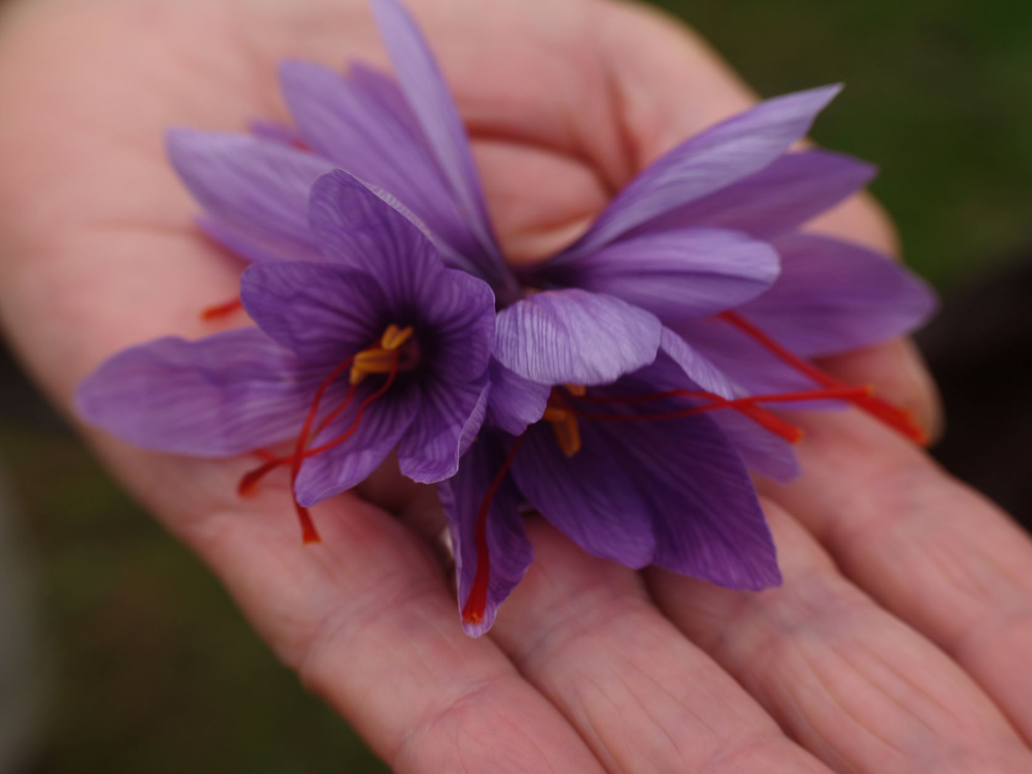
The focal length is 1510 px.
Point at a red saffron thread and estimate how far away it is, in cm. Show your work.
Location: (831, 382)
Edge pixels: (719, 314), (926, 440)
Size in pixels = sqrt((926 - 719)^2 + (440 - 314)^2) = 242 px
Actual size: about 3.0 cm
Distance from the camera = focal length * actual size / size in pixels = 1510 * 3.0 / 242 = 18.7 cm
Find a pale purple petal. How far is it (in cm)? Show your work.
Location: (708, 164)
Edge pixels: (570, 251), (838, 86)
Size in pixels = sqrt((838 - 570)^2 + (251 - 86)^2) = 315 px
Actual size: about 3.5 cm
Distance from the camera = focal length * actual size / size in pixels = 1510 * 3.5 / 315 = 16.8 cm
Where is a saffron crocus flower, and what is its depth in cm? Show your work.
Location: (322, 360)
Edge pixels: (87, 419), (492, 308)
Size in pixels = sqrt((492 - 87)^2 + (419 - 308)^2) = 420 px
Actual size: about 4.6 cm
Distance from the camera = focal length * actual size / size in pixels = 1510 * 4.6 / 420 = 16.5 cm
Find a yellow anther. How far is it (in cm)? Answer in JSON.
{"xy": [380, 354], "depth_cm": 16.5}
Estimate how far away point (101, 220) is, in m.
0.205
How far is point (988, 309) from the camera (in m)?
0.246
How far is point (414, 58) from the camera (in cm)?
17.8
